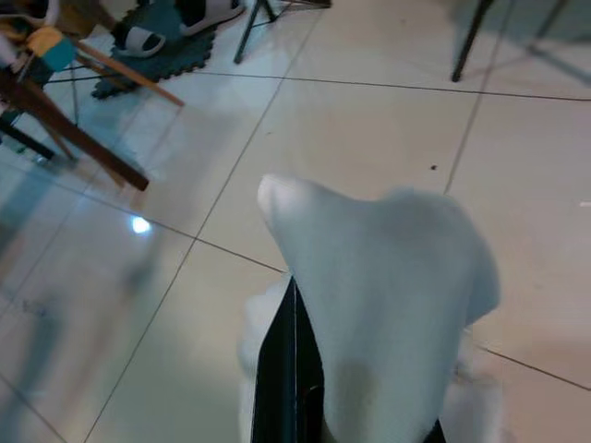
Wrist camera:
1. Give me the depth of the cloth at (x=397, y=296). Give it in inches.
2.6 inches
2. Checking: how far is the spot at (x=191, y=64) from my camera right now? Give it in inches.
51.0 inches
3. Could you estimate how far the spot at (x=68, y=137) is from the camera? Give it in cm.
91.6 centimetres
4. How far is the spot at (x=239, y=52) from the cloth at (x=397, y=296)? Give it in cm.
127.7 centimetres
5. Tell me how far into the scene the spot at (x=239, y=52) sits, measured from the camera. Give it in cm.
120.6 centimetres
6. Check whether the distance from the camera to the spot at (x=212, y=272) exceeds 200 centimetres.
no
